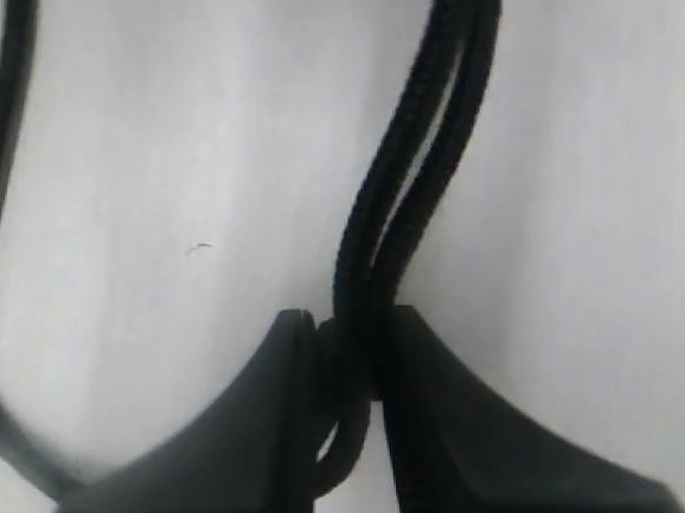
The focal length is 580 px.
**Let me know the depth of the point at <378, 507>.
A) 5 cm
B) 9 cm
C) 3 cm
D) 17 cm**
D)

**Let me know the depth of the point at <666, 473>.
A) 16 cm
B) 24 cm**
A)

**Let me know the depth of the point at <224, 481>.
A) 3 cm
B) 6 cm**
B)

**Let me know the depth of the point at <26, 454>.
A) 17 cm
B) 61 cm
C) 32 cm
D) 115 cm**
A)

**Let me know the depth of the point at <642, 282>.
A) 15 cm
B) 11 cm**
A)

